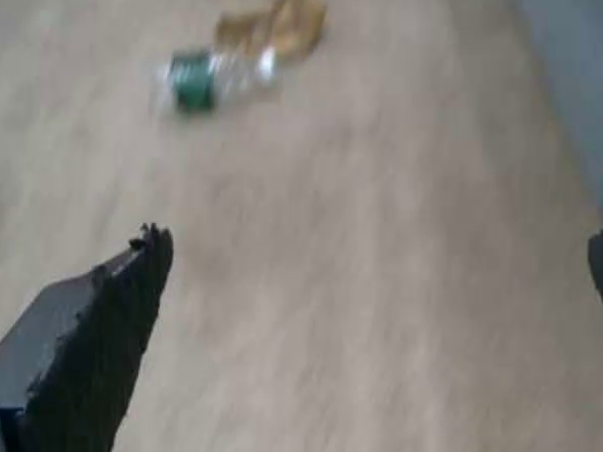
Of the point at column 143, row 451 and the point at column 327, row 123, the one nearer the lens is the point at column 143, row 451.
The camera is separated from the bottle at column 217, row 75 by 72.5cm.
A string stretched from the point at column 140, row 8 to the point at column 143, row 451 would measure 72.2cm.
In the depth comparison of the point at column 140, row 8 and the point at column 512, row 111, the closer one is the point at column 512, row 111.
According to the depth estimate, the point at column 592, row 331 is 45.4cm from the camera.
